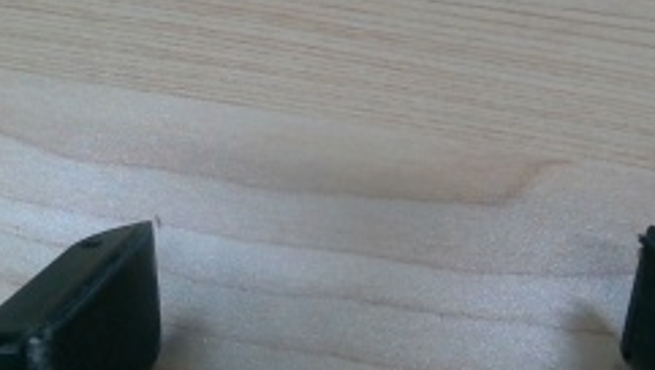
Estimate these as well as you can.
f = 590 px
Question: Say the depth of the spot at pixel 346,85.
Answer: 5.2 inches

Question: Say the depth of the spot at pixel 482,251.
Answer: 4.3 inches

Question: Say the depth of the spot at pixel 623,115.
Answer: 5.0 inches

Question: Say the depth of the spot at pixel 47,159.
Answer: 4.8 inches

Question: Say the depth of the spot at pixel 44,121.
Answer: 5.0 inches

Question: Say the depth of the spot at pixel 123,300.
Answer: 3.1 inches

